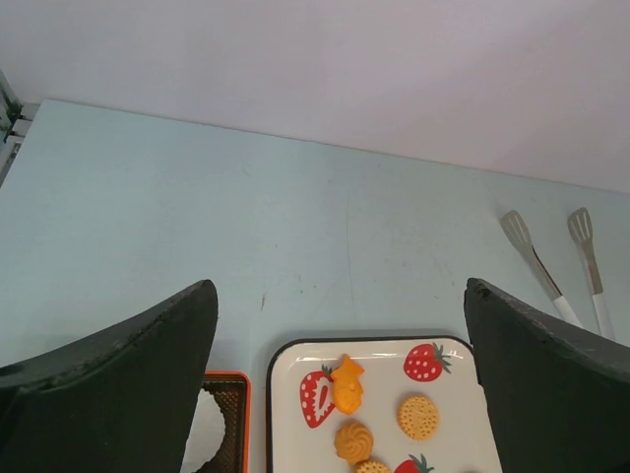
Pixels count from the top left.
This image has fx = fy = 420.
[request] is the strawberry-print tray near column 424, row 367 on the left or right of the robot's hand in this shot?
[reply] right
[request] As the camera sees it, how much left or right, up or down, and forward or back does the golden cookie near column 416, row 411 need to travel to get to the strawberry-print tray near column 424, row 367? In centimeters, please.
[reply] right: 1.6 / up: 3.9 / forward: 3.8
